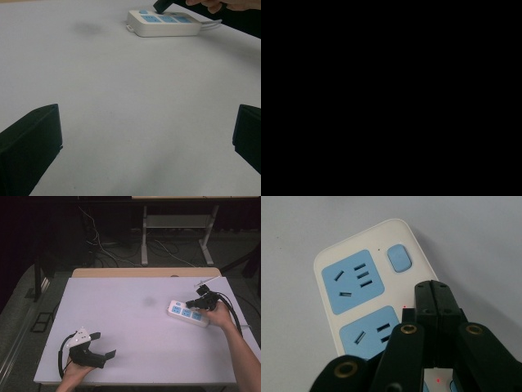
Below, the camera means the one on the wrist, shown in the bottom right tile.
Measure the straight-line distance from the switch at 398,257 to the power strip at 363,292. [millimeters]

Just about 30 mm.

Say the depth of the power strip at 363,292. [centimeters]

Approximately 11.9 cm.

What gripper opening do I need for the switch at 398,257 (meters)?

I'd estimate 0.011 m.

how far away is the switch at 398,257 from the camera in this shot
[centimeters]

Its depth is about 12.2 cm.

